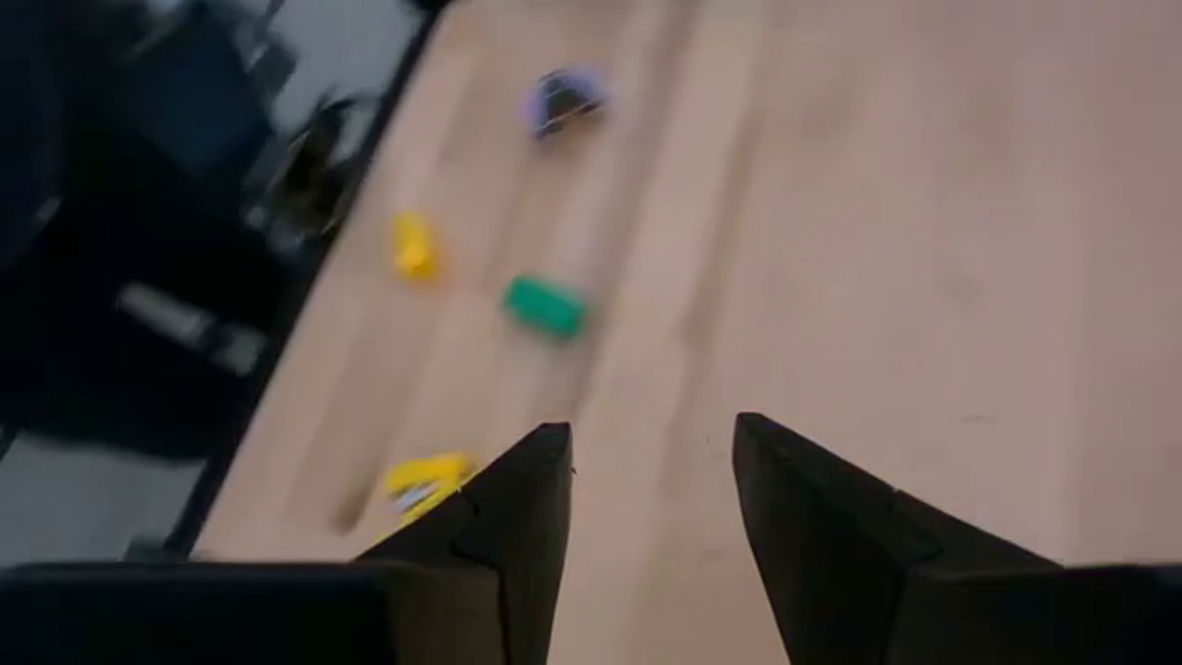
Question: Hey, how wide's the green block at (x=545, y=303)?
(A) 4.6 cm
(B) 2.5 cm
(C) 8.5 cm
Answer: (B)

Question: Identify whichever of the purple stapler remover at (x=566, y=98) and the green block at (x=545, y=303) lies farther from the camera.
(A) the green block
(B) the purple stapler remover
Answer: (B)

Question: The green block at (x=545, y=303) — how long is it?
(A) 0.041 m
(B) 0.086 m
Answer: (A)

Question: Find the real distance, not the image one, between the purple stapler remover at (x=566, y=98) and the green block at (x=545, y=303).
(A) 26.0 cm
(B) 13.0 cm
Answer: (B)

